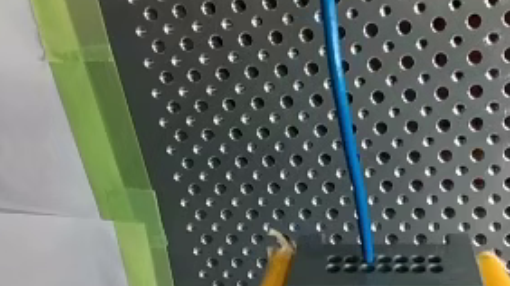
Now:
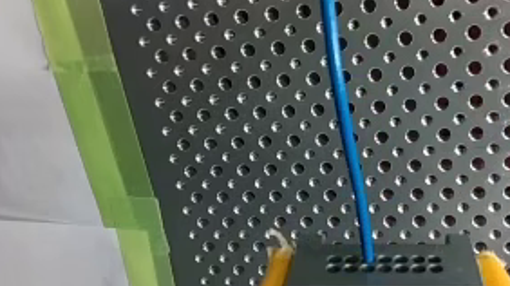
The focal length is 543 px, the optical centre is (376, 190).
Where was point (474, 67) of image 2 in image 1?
[474, 57]
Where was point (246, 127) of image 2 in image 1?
[244, 118]
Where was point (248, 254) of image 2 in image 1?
[246, 246]
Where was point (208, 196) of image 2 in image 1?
[206, 188]
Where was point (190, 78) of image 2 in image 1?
[187, 68]
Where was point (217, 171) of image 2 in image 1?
[215, 162]
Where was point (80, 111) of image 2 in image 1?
[76, 102]
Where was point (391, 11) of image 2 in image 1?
[390, 0]
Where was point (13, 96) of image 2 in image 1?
[9, 87]
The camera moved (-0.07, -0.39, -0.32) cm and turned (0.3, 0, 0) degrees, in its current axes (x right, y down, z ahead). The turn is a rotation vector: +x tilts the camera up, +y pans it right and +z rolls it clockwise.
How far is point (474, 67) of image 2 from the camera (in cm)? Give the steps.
Match in image 1: (474, 57)
Lens distortion: small
Without the rotation = (474, 57) rotated by (-0.3, 0, 0) degrees = (474, 60)
Shift in y = 60 − 67 = -7 px, too small to triangulate
Estimated depth ≈ 32.5 cm
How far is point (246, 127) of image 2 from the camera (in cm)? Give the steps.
Match in image 1: (244, 118)
Lens distortion: small
Without the rotation = (244, 118) rotated by (-0.3, 0, 0) degrees = (244, 121)
Shift in y = 121 − 127 = -6 px, too small to triangulate
Estimated depth ≈ 36.7 cm
